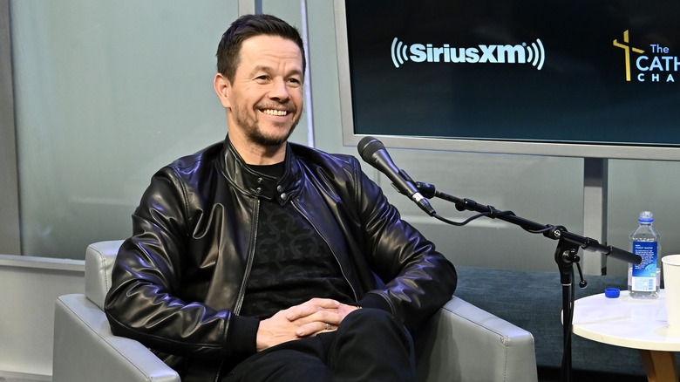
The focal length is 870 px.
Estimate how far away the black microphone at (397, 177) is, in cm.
192.2
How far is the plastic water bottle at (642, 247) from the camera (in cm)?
246.9
